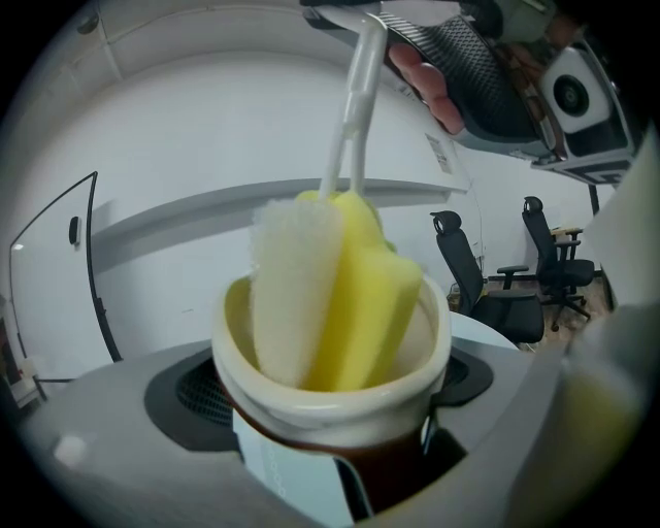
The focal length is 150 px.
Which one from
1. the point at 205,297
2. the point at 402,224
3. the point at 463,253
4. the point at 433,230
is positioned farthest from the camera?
the point at 433,230

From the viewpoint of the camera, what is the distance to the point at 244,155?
2.298 ft

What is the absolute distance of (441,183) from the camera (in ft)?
5.017

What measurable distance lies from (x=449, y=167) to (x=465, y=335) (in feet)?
8.149

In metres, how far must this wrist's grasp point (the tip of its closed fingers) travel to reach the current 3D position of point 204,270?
0.943

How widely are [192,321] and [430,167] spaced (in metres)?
2.533

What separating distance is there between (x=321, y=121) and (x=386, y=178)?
667mm

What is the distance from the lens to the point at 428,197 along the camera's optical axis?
1.610 meters

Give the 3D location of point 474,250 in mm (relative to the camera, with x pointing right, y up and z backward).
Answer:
(2226, 163, -1898)

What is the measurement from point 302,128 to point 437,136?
7.757 feet

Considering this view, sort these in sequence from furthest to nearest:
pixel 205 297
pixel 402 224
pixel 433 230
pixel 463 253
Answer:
pixel 433 230 → pixel 402 224 → pixel 463 253 → pixel 205 297

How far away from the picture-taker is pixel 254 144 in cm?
72.3

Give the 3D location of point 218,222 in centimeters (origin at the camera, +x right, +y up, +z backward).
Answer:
(-65.5, 22.4, -77.8)

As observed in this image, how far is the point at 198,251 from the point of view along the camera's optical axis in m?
0.721

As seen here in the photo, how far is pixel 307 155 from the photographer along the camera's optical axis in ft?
2.820

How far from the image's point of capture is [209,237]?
75.4 cm

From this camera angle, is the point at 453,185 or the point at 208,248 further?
the point at 453,185

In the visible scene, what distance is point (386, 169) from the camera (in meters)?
1.133

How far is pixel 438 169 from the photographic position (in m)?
1.561

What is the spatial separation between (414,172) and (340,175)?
0.878 metres

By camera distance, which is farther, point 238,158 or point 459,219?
point 459,219

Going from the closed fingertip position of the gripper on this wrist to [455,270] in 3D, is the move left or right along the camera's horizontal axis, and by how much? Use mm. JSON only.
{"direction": "right", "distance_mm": 775}

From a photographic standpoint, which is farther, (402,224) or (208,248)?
(402,224)

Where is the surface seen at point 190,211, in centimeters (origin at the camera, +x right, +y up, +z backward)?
(-81.6, 28.3, -70.1)

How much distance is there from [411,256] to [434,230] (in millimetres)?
573

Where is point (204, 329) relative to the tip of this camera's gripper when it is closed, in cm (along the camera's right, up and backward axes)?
(-71.8, -33.6, -58.4)

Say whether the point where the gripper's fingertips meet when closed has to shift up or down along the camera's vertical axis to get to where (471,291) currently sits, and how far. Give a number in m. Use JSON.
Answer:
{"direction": "down", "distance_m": 0.154}
